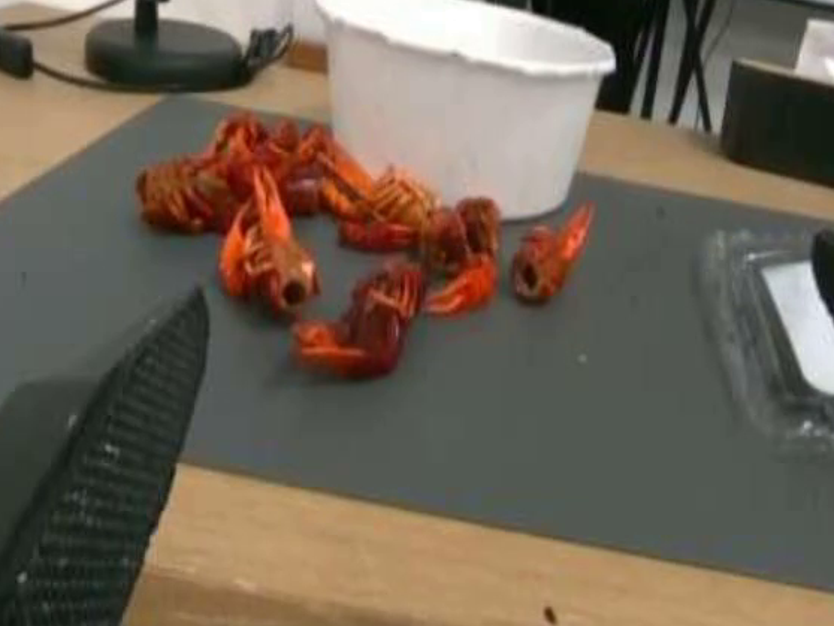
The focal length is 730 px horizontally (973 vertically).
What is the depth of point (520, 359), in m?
0.368
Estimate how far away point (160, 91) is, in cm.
65.1
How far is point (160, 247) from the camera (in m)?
0.407
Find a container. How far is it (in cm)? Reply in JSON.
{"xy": [468, 94], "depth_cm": 46.5}
